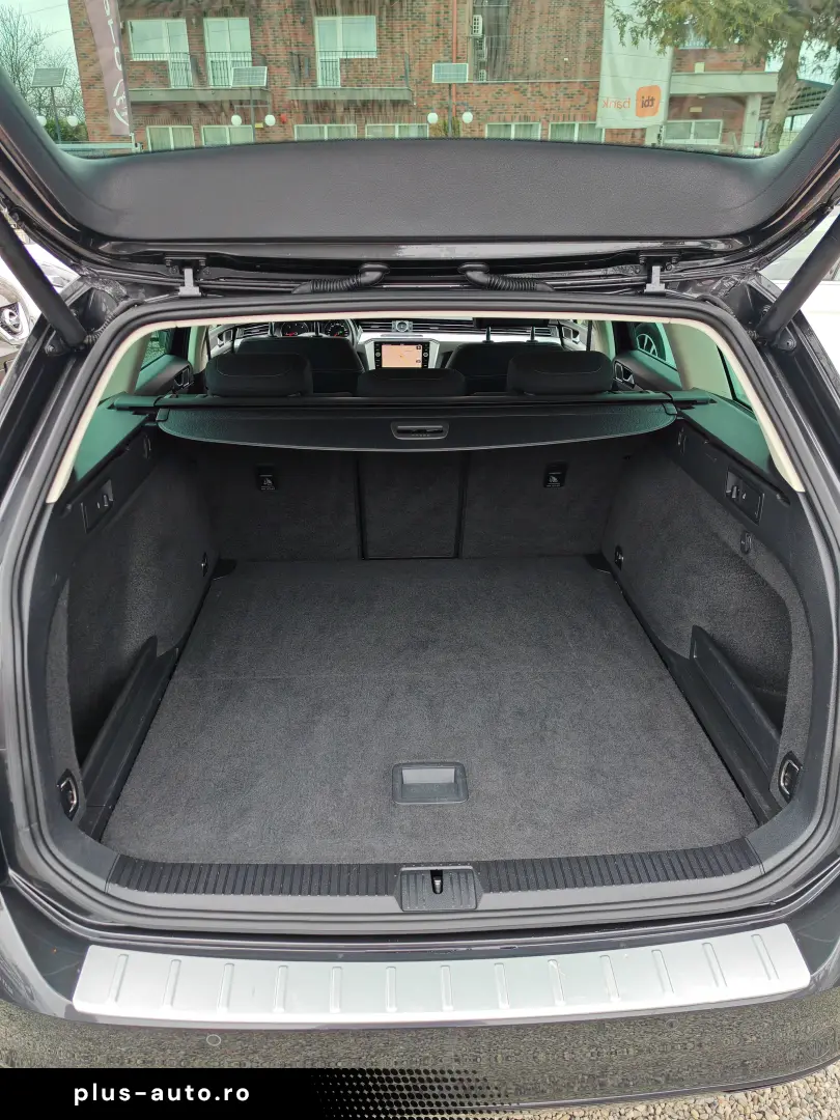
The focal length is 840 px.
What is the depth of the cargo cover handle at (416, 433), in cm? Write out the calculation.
Endpoints: (391, 431), (448, 432)
Actual size ≈ 12.0 cm
Apparent size = sqrt((448 - 391)^2 + (432 - 431)^2) = 57 px
Depth = focal length * actual size / apparent size = 840 * 12.0 / 57 = 176.8 cm
